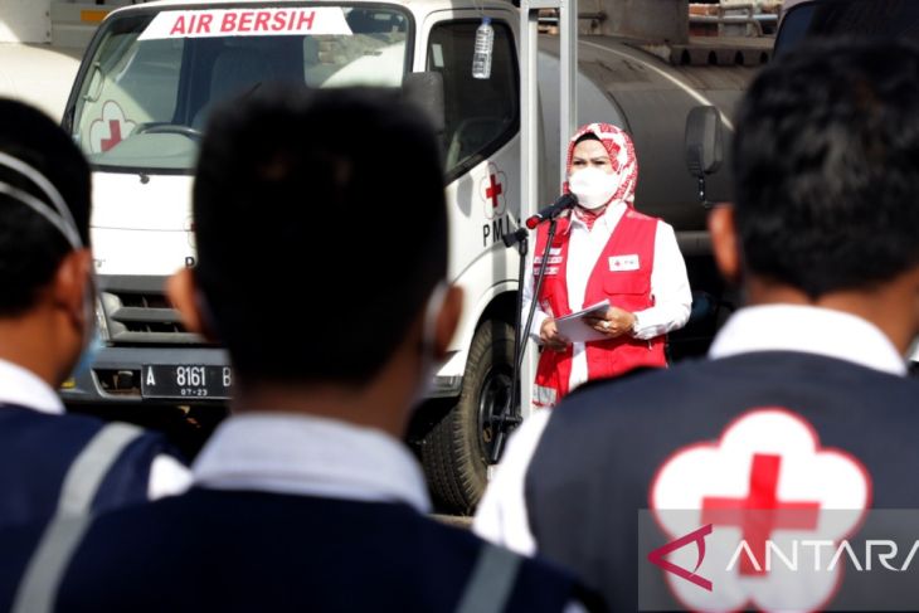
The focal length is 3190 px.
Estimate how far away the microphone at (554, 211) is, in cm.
1210.8
